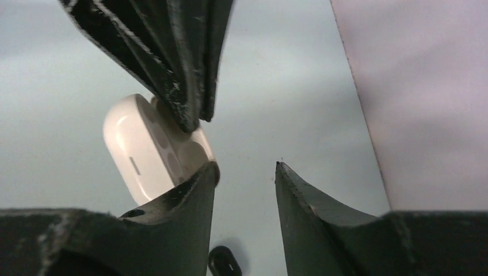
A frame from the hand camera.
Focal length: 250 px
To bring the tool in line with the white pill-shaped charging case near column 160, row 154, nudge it left.
